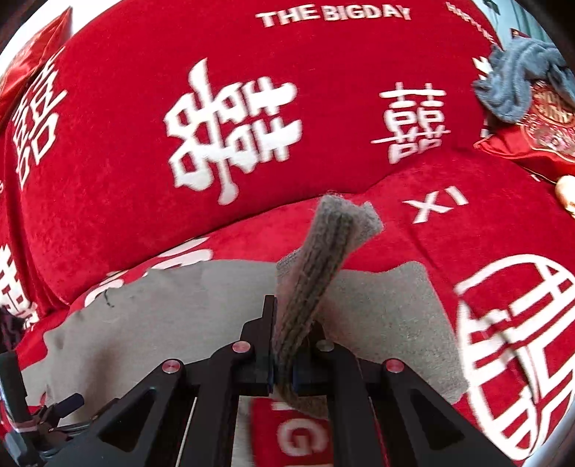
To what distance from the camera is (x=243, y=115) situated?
0.276 meters

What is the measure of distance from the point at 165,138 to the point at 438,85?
19.06 inches

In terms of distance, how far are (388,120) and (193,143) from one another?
31.1cm

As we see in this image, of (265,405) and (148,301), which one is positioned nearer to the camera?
(265,405)

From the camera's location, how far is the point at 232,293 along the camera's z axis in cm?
23.2

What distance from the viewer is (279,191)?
1.133ft

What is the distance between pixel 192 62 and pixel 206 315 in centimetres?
33.3

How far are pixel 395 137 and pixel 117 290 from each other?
557 mm

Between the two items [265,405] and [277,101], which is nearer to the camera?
[265,405]

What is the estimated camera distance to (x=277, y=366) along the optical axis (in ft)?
0.228

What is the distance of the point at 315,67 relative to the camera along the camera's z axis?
0.275 meters

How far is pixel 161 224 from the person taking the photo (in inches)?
12.52

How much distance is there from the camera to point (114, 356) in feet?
0.644

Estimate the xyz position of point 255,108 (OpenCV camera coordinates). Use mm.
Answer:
(-43, -172, 277)

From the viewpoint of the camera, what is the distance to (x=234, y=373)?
0.061m

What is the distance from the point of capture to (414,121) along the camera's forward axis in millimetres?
327

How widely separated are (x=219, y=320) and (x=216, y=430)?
0.184 m

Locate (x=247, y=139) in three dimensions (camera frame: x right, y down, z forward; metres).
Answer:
(-0.053, -0.128, 0.288)

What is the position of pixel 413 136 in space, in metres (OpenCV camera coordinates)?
(0.229, -0.180, 0.341)

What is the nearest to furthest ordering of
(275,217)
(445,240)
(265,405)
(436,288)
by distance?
(265,405) → (436,288) → (445,240) → (275,217)

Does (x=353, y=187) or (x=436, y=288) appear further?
(x=353, y=187)

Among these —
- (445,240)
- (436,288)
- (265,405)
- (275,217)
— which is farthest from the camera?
(275,217)

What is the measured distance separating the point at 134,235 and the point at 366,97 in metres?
0.441
